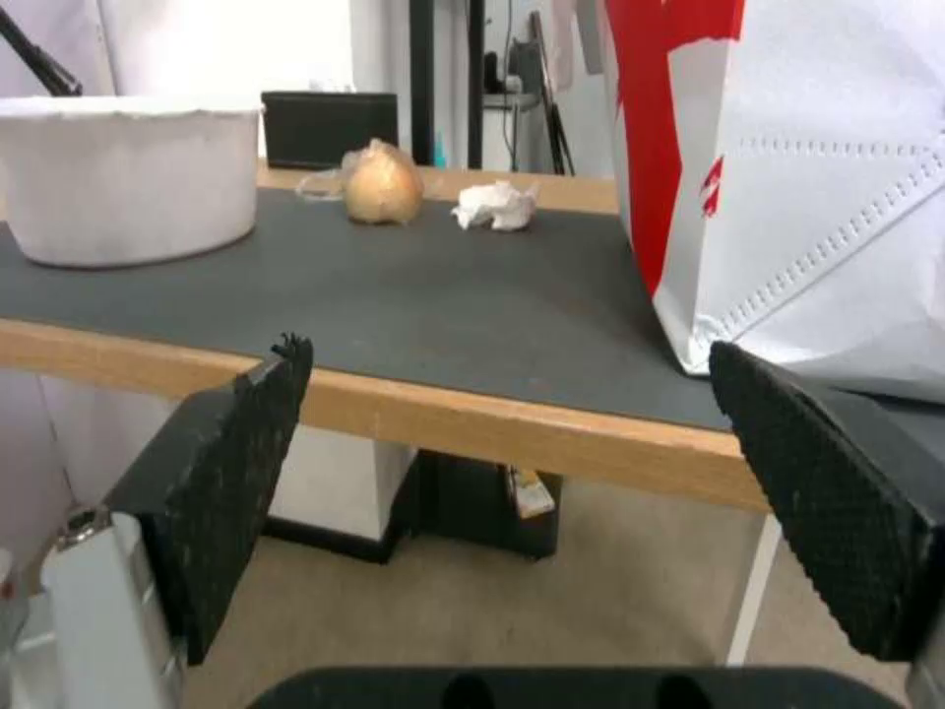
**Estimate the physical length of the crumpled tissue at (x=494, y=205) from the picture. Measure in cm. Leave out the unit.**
9

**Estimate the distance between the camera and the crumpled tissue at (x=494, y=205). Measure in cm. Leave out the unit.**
52

